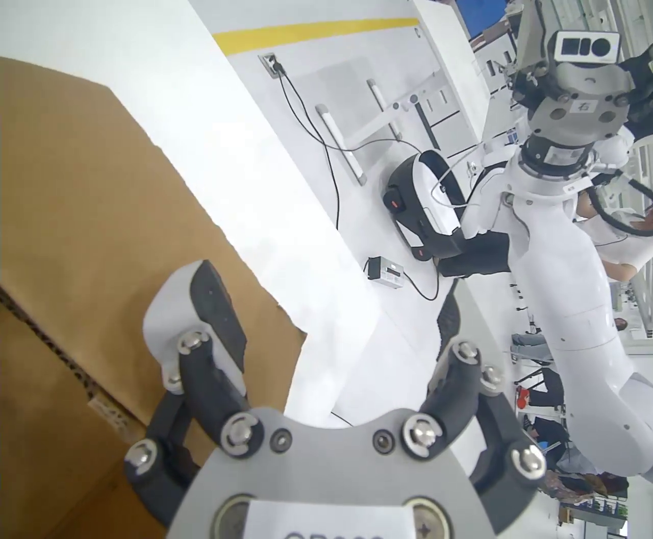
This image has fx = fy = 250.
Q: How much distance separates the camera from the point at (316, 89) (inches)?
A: ~52.6 in
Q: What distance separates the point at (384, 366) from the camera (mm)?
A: ~1409 mm
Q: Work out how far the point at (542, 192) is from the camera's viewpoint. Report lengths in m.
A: ~0.249 m
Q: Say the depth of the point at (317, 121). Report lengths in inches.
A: ~51.0 in
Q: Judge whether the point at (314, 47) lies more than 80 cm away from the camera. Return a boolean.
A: true
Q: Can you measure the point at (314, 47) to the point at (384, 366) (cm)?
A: ~193.3 cm
